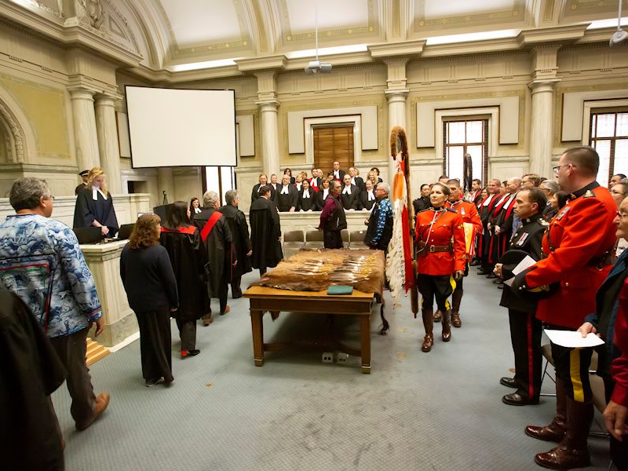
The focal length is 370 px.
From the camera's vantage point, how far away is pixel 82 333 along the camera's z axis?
251cm

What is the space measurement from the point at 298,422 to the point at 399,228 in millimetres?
1653

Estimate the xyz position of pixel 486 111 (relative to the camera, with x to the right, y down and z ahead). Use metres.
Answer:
(4.87, -3.51, 10.46)

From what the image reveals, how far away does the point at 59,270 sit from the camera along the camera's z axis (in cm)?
230

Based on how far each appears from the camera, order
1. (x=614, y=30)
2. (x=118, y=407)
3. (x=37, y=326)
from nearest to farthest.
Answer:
1. (x=37, y=326)
2. (x=118, y=407)
3. (x=614, y=30)

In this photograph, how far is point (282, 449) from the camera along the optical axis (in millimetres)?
2363

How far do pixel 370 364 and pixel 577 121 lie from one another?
10.3m

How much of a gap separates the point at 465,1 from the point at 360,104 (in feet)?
12.3

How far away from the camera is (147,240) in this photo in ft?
9.79

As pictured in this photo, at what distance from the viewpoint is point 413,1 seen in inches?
393

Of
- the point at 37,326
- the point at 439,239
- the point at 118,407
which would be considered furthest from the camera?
the point at 439,239

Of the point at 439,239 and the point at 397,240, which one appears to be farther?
the point at 439,239

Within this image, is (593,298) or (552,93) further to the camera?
(552,93)

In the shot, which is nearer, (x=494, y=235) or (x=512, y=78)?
(x=494, y=235)

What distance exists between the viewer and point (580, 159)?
2187mm

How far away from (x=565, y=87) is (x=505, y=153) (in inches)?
87.3

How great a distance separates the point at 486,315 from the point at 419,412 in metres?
2.42

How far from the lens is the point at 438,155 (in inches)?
432

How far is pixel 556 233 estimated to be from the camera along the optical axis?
233 cm

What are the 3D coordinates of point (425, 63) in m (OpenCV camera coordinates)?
(3.19, -4.88, 10.56)

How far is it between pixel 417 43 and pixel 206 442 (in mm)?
10534

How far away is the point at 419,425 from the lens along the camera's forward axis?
8.41 feet

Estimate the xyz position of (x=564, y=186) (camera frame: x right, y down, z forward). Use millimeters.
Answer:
(1531, -301, 2264)
